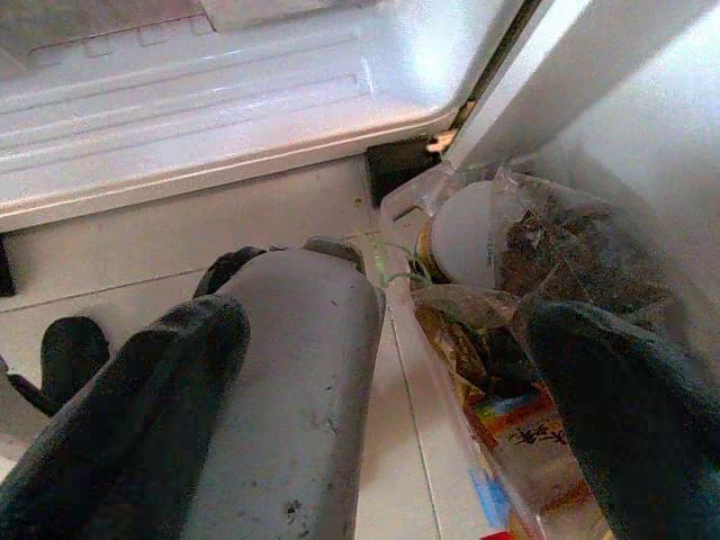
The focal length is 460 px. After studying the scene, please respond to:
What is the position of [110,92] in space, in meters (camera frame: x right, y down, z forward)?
(-0.228, -0.157, 0.411)

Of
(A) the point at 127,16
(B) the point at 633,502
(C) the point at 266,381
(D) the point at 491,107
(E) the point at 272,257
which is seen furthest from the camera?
(A) the point at 127,16

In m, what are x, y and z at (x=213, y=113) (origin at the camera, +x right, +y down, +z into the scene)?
(-0.134, -0.138, 0.411)

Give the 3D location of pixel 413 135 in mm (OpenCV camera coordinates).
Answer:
(52, -129, 451)

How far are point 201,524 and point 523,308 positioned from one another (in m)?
0.079

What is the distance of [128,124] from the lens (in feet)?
1.352

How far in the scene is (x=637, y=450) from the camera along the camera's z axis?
69 millimetres

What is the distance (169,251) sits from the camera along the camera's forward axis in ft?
1.706

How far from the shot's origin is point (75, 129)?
41.2cm

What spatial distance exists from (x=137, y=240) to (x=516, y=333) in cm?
50.6

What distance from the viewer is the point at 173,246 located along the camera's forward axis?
51.9 centimetres

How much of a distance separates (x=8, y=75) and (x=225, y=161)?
20.4 centimetres

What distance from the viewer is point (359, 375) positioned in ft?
0.435

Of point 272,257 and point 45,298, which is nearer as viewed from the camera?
point 272,257

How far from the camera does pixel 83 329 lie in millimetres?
508

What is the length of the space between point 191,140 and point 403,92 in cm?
19.6

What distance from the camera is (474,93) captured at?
0.367 meters

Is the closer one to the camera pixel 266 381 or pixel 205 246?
pixel 266 381

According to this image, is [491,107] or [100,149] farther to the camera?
[100,149]

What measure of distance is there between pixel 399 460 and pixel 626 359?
1.664 feet

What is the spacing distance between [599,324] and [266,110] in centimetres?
38.6

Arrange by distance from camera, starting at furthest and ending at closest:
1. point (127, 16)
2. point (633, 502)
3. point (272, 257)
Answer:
point (127, 16) > point (272, 257) > point (633, 502)

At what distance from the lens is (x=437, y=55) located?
374mm
